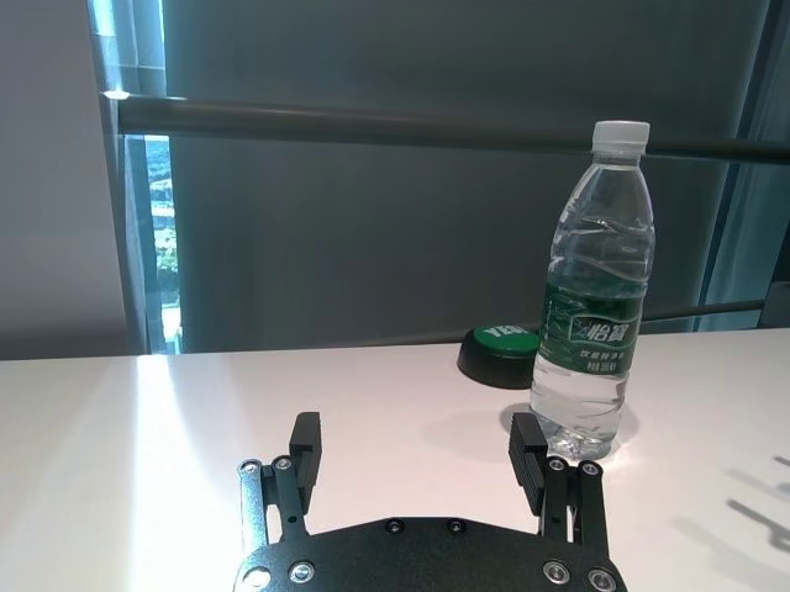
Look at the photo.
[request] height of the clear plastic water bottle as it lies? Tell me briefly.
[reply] It stands 215 mm high.
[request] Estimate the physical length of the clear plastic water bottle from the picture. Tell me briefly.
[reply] I'd put the clear plastic water bottle at 218 mm.
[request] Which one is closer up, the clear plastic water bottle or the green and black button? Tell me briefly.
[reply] The clear plastic water bottle is nearer the lens.
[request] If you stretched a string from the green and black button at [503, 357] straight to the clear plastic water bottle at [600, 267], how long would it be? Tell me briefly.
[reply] They're about 160 mm apart.
